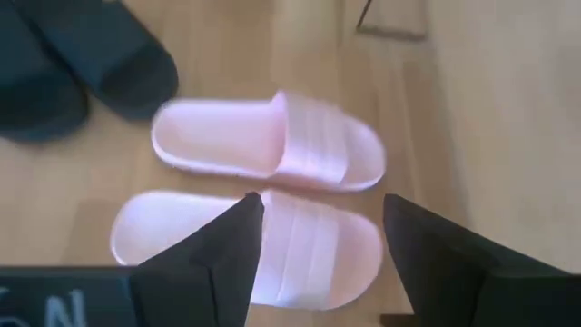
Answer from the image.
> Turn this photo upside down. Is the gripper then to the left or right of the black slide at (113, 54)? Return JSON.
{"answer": "left"}
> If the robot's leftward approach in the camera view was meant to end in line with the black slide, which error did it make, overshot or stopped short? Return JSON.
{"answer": "stopped short"}
